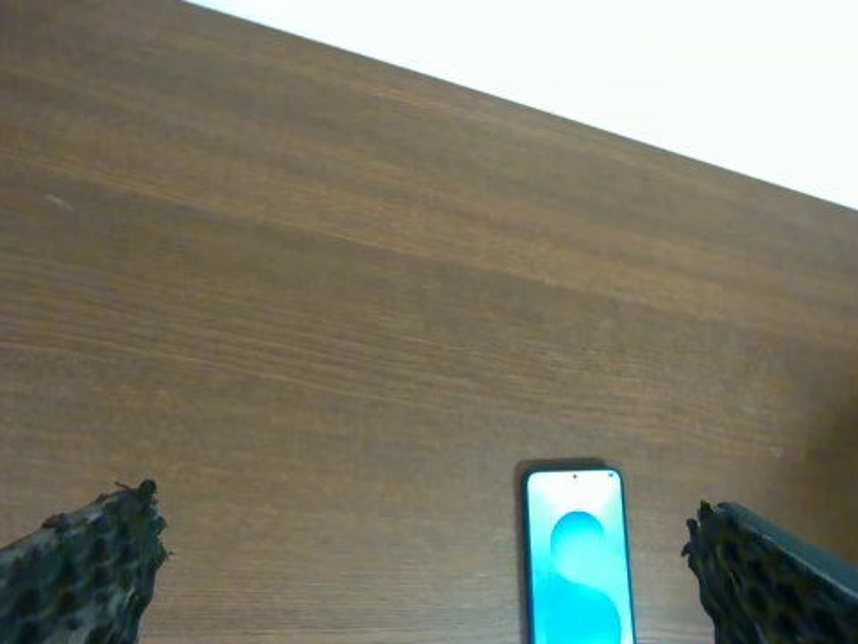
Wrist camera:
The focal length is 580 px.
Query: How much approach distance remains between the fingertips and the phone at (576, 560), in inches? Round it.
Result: 8
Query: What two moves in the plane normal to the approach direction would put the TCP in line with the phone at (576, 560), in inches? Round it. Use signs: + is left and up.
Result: -4, -10
